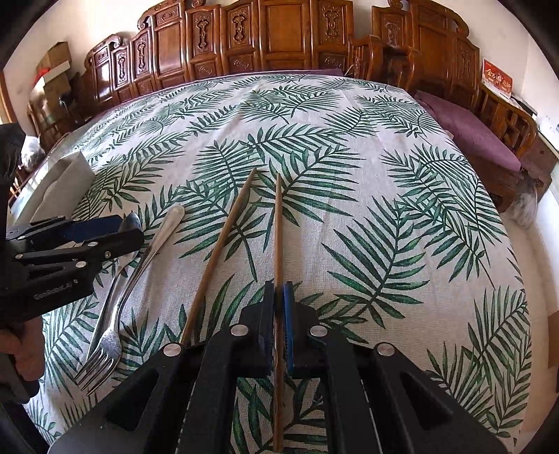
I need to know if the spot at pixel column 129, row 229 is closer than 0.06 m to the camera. no
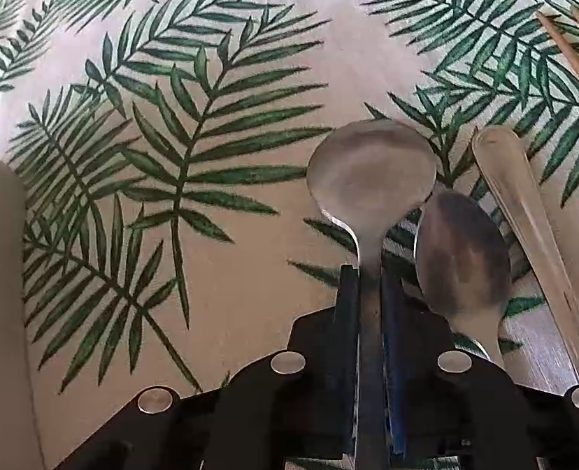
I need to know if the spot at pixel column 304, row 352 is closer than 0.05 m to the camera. no
